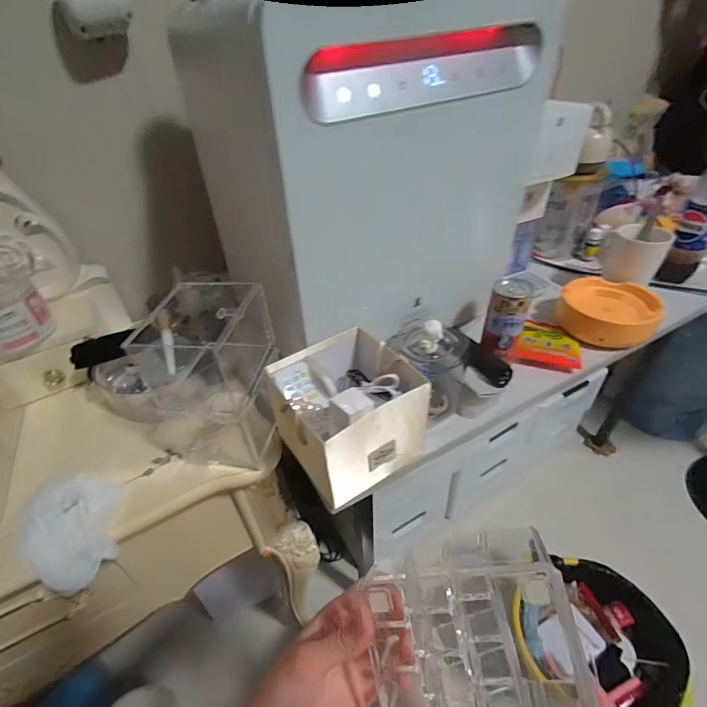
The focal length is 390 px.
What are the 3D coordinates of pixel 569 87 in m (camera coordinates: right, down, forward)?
(0.695, -0.858, 1.372)

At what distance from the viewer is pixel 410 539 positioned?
995mm

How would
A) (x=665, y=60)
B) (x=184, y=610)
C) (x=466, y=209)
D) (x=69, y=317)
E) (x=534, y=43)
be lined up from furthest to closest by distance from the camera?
(x=665, y=60) → (x=184, y=610) → (x=69, y=317) → (x=466, y=209) → (x=534, y=43)

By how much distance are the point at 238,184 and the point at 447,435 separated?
0.499 metres

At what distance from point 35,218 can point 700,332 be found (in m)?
1.601

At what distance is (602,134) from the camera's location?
734 mm

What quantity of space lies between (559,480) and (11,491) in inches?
53.86

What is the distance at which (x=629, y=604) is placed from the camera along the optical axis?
2.480 feet

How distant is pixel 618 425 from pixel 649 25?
3.676 ft

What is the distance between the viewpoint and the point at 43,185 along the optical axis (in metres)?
0.603

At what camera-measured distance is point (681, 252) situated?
0.738 meters

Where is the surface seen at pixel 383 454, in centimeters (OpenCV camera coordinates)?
(3.1, 11.4, 43.2)

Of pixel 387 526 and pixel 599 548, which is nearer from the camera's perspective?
pixel 387 526

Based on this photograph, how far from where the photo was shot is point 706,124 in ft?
3.916

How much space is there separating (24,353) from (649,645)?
45.67 inches

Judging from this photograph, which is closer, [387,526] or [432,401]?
[432,401]

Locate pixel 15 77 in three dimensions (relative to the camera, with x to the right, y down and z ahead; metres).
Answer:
(-0.472, -0.383, 0.538)

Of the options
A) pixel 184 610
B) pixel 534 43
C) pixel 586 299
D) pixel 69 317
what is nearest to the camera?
pixel 534 43

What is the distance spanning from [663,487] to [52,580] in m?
1.542

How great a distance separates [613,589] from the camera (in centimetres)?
78.1

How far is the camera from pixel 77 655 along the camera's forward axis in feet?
1.687

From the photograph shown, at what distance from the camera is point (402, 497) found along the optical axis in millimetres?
968
